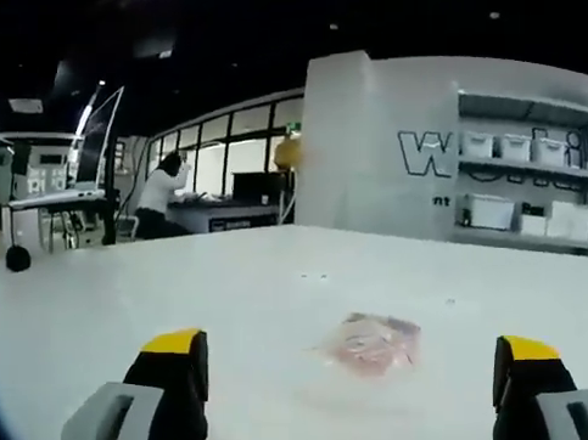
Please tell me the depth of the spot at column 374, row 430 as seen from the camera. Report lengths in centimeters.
Around 11.3 centimeters.

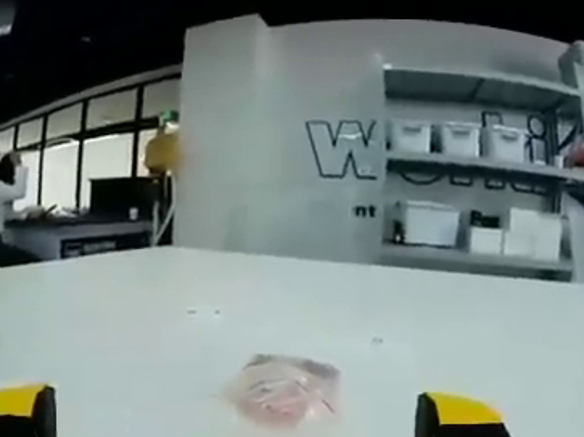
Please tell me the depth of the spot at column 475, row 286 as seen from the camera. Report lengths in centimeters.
Around 70.4 centimeters.

